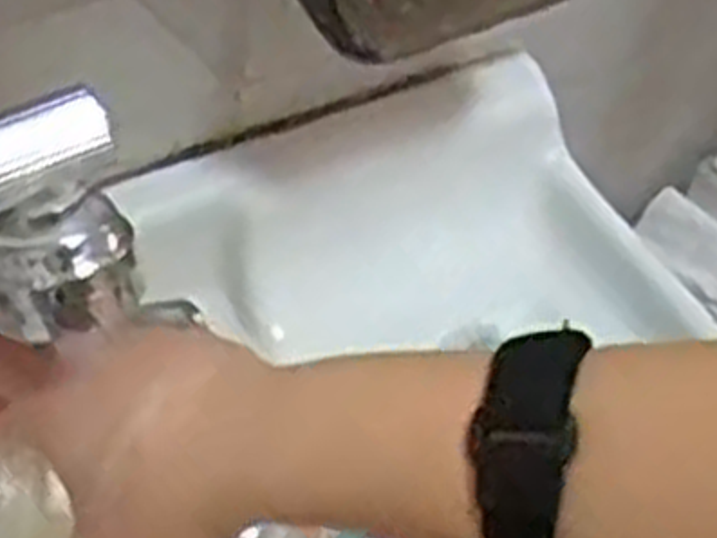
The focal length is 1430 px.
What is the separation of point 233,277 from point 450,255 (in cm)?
12.2

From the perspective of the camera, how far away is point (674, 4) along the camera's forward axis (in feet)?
2.90

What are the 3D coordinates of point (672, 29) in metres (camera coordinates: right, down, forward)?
(0.196, -0.149, 0.896)

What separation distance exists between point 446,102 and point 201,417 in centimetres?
41.5

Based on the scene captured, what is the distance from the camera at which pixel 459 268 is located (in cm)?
78.1

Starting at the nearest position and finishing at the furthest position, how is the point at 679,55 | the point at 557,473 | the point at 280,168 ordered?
1. the point at 557,473
2. the point at 280,168
3. the point at 679,55

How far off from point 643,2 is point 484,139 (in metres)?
0.15

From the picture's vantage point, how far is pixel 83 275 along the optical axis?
0.43m

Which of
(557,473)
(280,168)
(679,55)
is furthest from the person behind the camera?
(679,55)

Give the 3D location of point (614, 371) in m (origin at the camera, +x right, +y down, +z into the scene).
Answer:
(0.069, 0.028, 0.385)

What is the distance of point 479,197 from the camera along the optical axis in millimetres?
795

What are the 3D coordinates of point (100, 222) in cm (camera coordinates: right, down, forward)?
(-7.7, -1.4, 43.0)

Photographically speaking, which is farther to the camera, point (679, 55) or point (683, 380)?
point (679, 55)

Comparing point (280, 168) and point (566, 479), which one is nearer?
point (566, 479)

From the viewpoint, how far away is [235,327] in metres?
0.75

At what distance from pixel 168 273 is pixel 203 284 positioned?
19mm

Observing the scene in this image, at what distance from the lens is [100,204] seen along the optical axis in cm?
43.0

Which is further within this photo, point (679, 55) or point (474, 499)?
point (679, 55)

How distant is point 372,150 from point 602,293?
14.7 centimetres

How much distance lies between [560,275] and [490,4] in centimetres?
17.4

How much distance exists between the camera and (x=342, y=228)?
2.564 feet

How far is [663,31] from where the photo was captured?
89.6 centimetres

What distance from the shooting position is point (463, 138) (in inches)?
31.43
